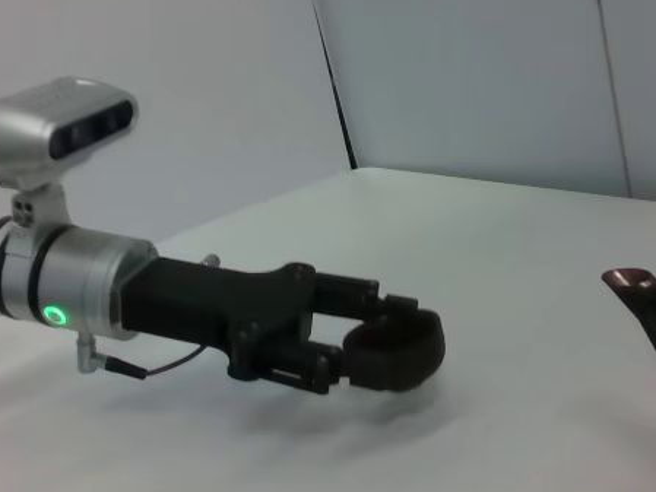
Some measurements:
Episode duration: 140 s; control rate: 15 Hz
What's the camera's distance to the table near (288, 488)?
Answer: 41.6 cm
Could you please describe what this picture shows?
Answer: A silver and black robot arm with a camera mounted on it holds a dark, rounded object above a plain white surface, with pale panels behind and part of another dark object at the right edge.
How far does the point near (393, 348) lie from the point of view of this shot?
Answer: 43.3 cm
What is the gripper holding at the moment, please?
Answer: A dark, rounded, cup-like object
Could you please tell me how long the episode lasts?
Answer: The episode lasts 140 seconds.
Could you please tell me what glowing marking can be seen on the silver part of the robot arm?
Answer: A green ring
